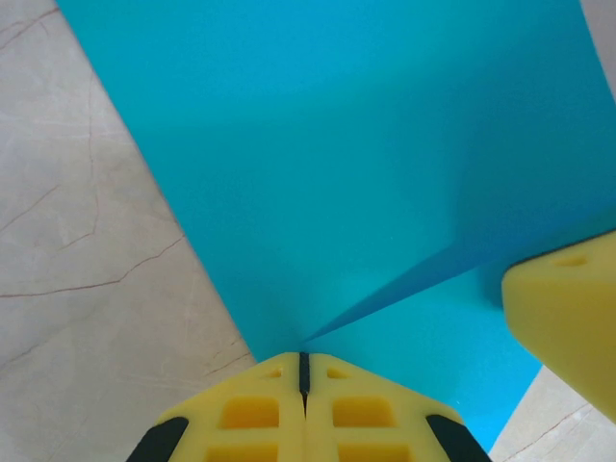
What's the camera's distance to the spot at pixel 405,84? 105mm
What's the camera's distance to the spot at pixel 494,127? 115mm
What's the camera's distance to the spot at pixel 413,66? 105mm
